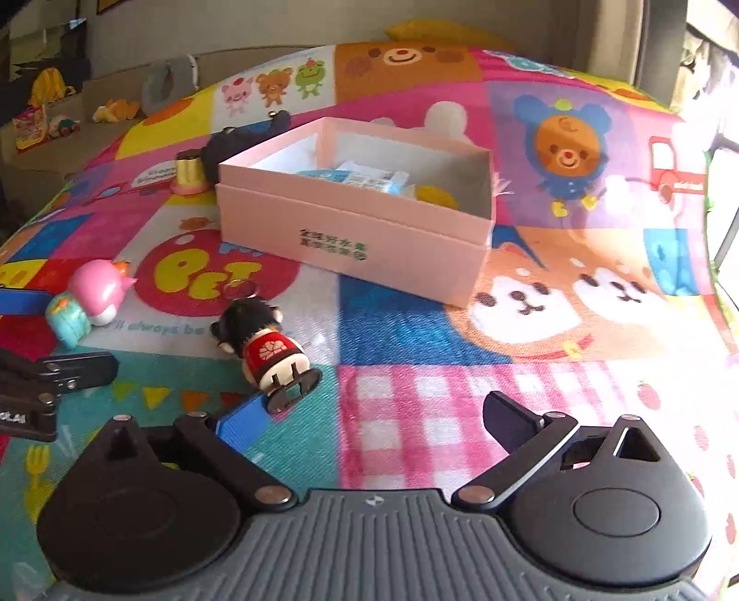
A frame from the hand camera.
> Does the point at (284, 168) lie farther from the camera than the point at (336, 540)? True or false?
true
> Which of these two is further from the camera: the point at (559, 379), the point at (578, 75)?
the point at (578, 75)
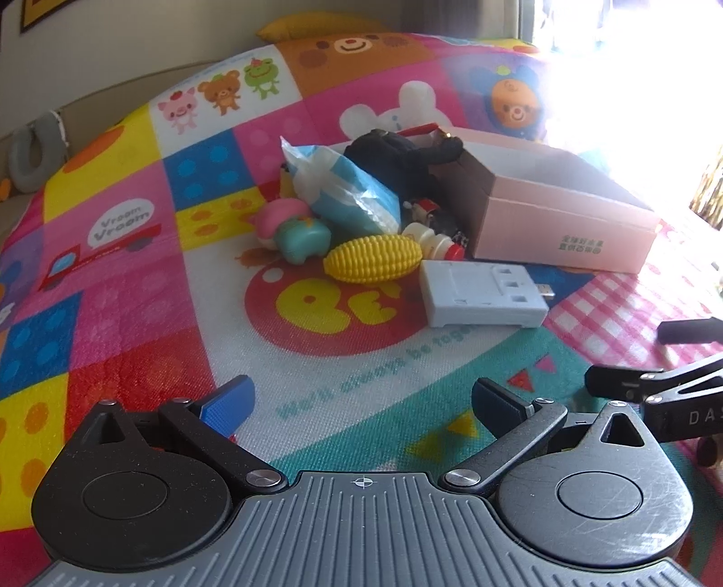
> Does the point at (477, 102) lie farther from the camera than the point at (181, 279)? True or false?
true
> Which of these two is further from the camera: the point at (524, 61), the point at (519, 264)?
the point at (524, 61)
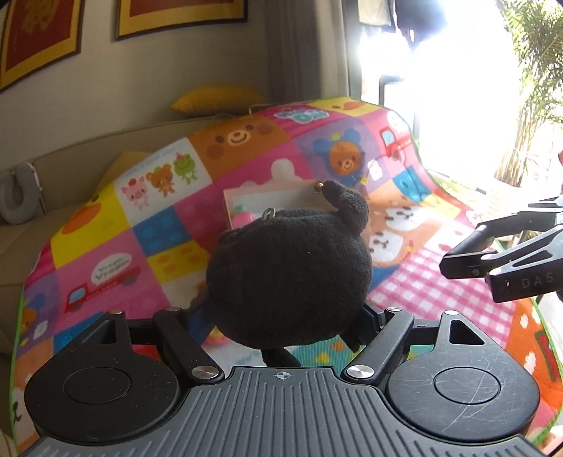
> Does the point at (280, 186) lie farther from the camera than the point at (447, 305)? True or false?
true
> Which of these two is further from the camera: the point at (187, 352), the point at (285, 157)?
the point at (285, 157)
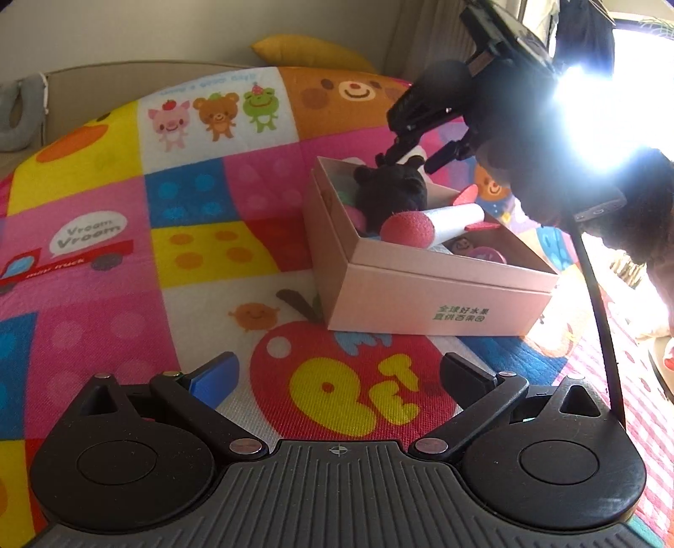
> Does the point at (370, 299) lie farther from the camera than the point at (377, 78)? True or false?
false
> Which of these two is further from the camera: the point at (266, 427), the point at (418, 362)?
the point at (418, 362)
